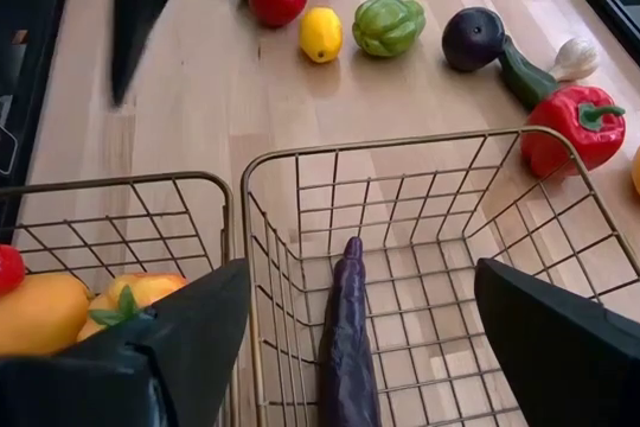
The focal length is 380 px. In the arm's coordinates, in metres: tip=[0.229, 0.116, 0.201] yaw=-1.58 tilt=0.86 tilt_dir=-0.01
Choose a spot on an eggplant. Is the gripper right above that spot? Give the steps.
Eggplant: at (349, 338)
Where the gripper would land: (347, 362)
Offset right in the image ≈ 0.002 m
Offset up in the image ≈ 0.016 m
Image right, in the arm's axes = (cos(yaw), sin(yaw)) = (cos(-1.58), sin(-1.58)) = (-0.009, -1.000)
Image up, in the arm's axes = (-sin(yaw), cos(yaw)) = (1.000, -0.009)
Move = offset right × image right + offset up × image up = 0.002 × (-0.009, -1.000) + 0.016 × (1.000, -0.009) = (0.016, -0.002) m
Target = tip + move = (0.229, 0.116) + (0.016, -0.002) = (0.245, 0.114) m
Length of the move = √(0.016² + (-0.002)²) = 0.016 m
Lined up (within 0.02 m)? 0.016 < 0.02, so yes
